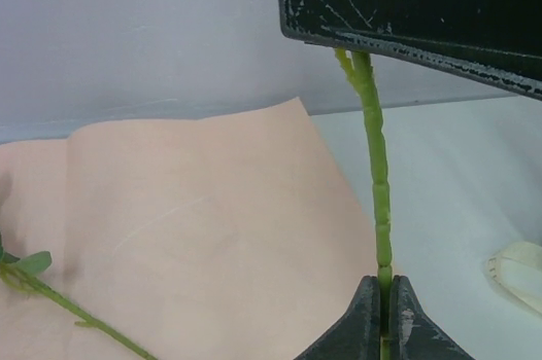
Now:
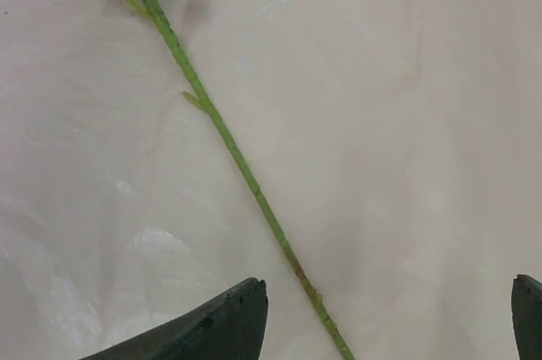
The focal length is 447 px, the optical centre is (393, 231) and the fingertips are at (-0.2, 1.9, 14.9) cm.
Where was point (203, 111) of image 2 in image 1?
[92, 327]
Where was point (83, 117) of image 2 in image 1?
out of view
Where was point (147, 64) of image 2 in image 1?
[45, 320]
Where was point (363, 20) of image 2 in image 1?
[185, 221]
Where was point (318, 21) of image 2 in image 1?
[155, 237]
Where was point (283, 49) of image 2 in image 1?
[137, 264]
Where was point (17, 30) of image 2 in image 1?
out of view
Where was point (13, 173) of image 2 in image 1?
out of view
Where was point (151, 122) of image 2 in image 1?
[58, 352]
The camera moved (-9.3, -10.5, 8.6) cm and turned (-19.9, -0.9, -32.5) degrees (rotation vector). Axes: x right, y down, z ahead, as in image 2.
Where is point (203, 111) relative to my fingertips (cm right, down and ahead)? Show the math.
In image 1: (92, 327)
Lens distortion: small
Without the rotation = (92, 327) rotated by (19.9, 0.9, 32.5) degrees = (126, -5)
Shift in y = -5 - 111 = -116 px
Pixels from centre = -5 - 231 = -236 px
Depth = (focal length * move down - pixels from centre * move ahead) / shift = (447 * (-10.5) - (-236) * 8.6) / (-116) = (-4693.5 - (-2029.6)) / (-116) = -2663.9 / (-116) = 23.0 cm
Right of the camera ~ -9.9 cm
Down from the camera ~ -6.2 cm
Offset = (right, down, depth) - fingertips = (-9.9, -6.2, 23.0) - (-0.2, 1.9, 14.9) = (-9.7, -8.1, 8.1) cm
Between the fingers? no
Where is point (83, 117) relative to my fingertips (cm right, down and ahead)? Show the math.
In image 1: out of view, so can't triangulate
Estimated depth ~ 21.0 cm
Right of the camera ~ -14.8 cm
Down from the camera ~ -5.4 cm
Offset = (right, down, depth) - fingertips = (-14.8, -5.4, 21.0) - (-0.2, 1.9, 14.9) = (-14.6, -7.3, 6.1) cm
Between the fingers? no
